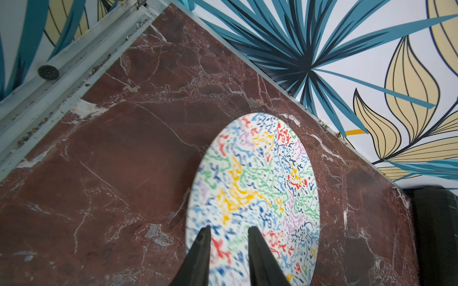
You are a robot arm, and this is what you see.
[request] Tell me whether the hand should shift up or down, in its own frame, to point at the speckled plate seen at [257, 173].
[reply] Down.
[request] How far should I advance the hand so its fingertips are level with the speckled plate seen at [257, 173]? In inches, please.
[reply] Approximately 4.5 in.
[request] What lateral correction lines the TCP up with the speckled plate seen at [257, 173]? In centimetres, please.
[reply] 3.9 cm right.
